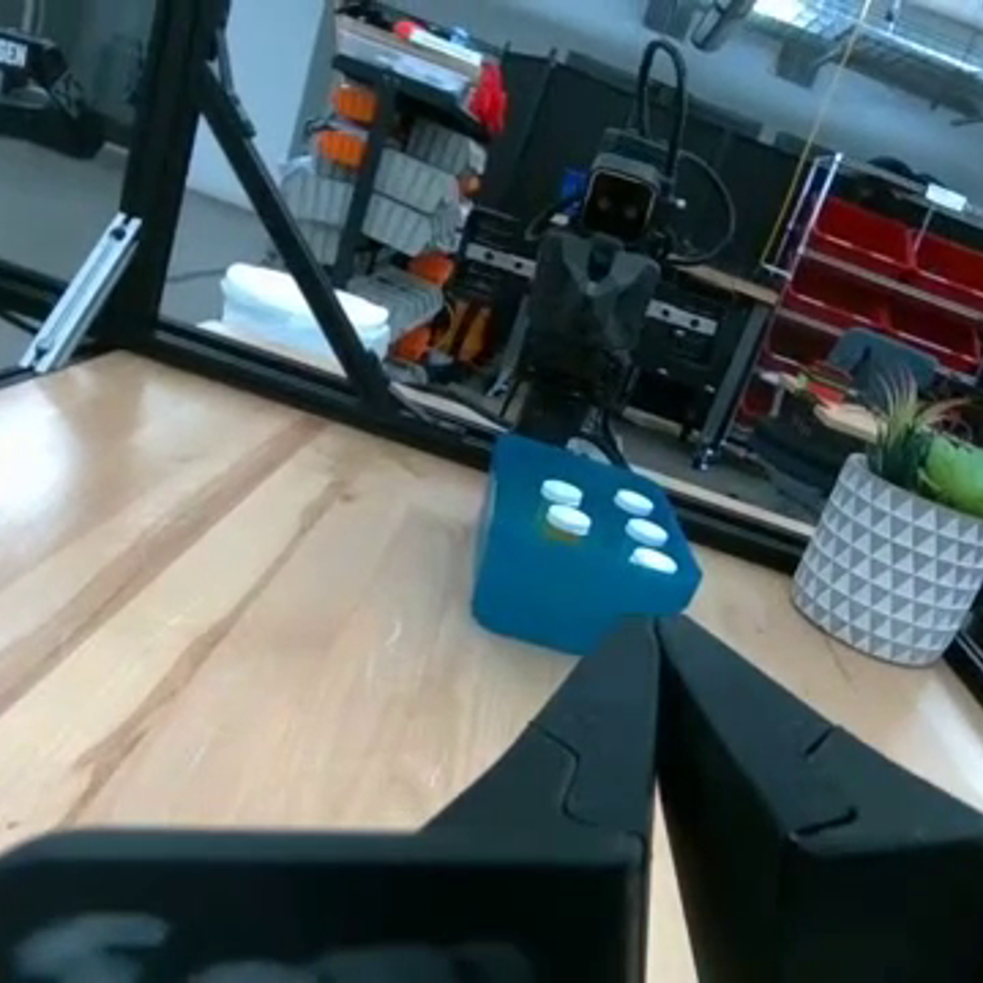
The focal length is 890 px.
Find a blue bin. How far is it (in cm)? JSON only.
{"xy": [561, 585], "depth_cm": 48.6}
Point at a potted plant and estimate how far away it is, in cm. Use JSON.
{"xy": [924, 509], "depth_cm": 62.6}
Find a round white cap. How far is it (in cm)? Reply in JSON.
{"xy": [645, 531], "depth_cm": 55.2}
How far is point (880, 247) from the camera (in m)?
4.150
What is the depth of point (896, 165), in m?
4.593
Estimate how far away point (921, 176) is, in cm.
462.6
